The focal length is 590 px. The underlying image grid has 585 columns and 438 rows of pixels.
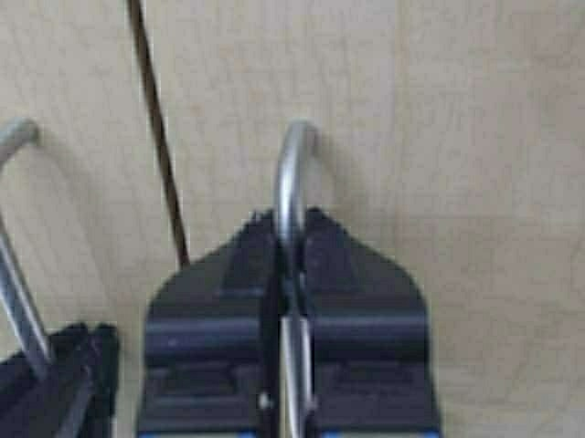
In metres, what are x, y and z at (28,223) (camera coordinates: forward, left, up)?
(0.178, 0.086, -0.005)

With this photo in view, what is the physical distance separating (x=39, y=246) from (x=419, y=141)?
121 mm

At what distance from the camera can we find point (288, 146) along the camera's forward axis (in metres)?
0.14

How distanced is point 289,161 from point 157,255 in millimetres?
65

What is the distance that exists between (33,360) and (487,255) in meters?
0.13

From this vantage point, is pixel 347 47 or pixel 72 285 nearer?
pixel 347 47

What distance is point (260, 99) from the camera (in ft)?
0.48

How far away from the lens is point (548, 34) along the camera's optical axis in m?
0.13

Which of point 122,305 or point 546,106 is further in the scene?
point 122,305

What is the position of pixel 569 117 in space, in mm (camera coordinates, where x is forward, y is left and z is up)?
(142, -63, 22)

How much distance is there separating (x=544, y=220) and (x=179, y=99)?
10.3 centimetres

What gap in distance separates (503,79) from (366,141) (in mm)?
36

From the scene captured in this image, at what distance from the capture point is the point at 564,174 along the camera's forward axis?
15.1 cm

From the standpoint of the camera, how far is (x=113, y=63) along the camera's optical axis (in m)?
0.15

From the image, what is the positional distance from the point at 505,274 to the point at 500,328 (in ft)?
0.07

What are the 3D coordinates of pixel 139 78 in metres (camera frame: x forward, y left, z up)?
(0.147, 0.043, 0.032)

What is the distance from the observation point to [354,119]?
14.8 cm

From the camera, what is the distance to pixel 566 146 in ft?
0.48

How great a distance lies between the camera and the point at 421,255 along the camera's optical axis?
171 millimetres

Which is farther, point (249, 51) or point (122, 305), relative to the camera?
point (122, 305)

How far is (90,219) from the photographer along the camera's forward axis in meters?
0.17
